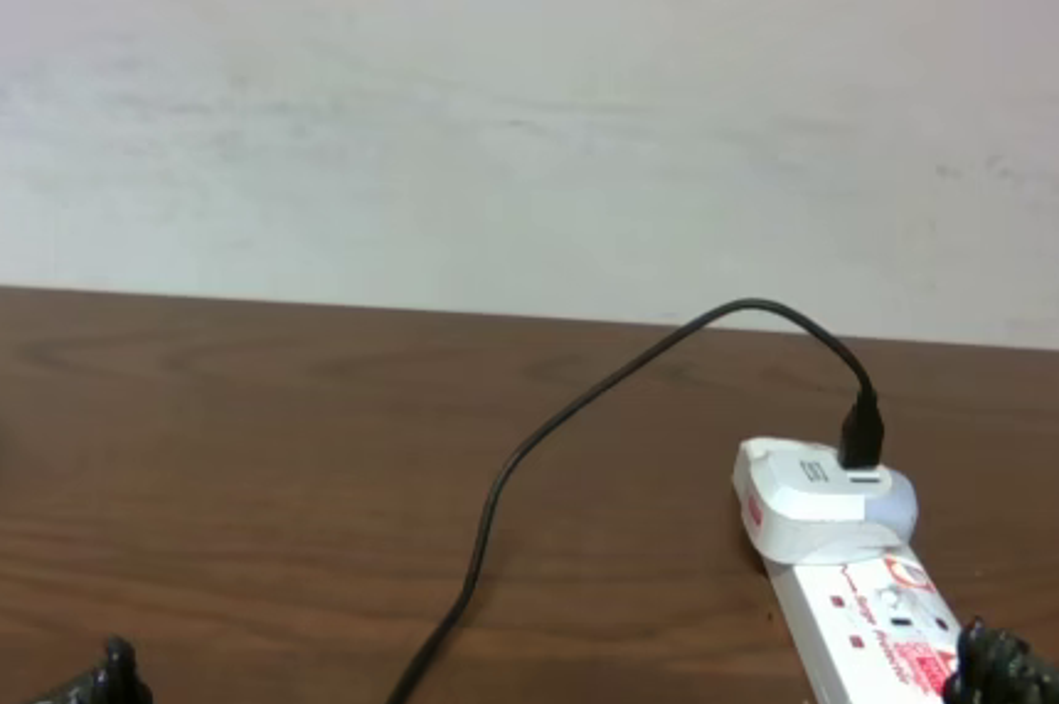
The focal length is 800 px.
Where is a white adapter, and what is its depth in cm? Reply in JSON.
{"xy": [828, 515], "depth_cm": 32.9}
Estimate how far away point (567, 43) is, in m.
0.522
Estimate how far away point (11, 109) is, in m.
0.547
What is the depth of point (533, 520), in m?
0.394
